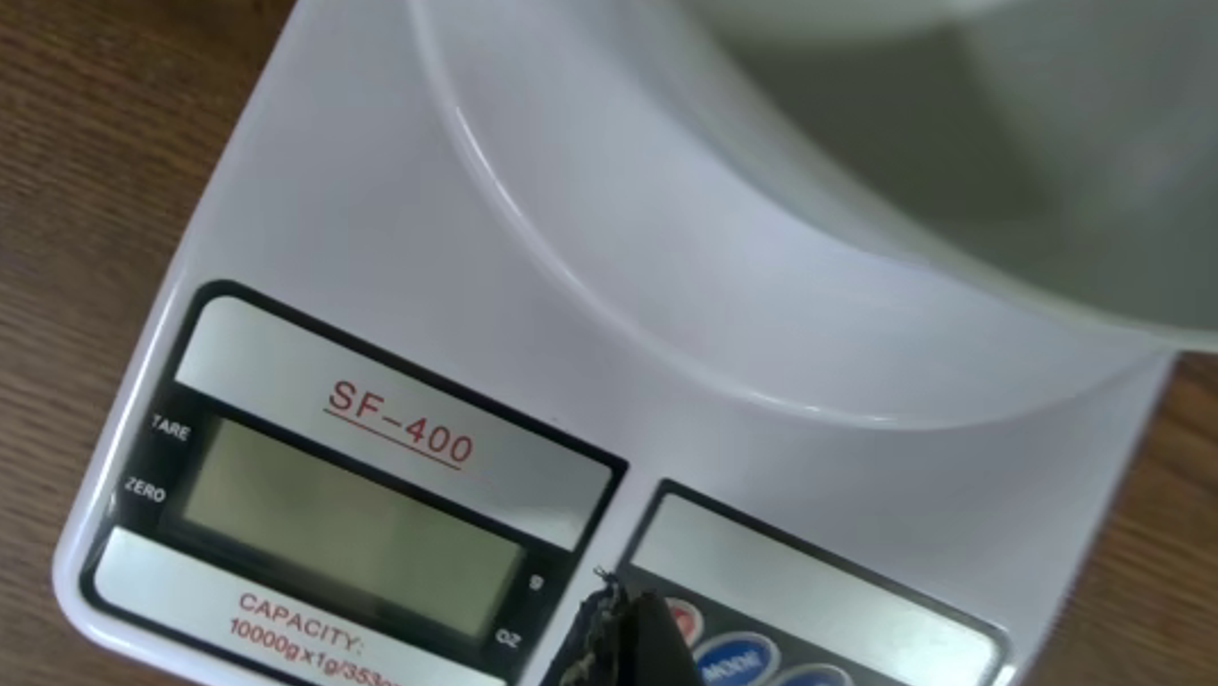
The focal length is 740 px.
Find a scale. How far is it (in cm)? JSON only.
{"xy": [519, 369], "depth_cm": 11.2}
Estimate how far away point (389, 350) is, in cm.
11.0
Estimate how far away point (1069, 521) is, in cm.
12.6
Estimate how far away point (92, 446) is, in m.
0.126
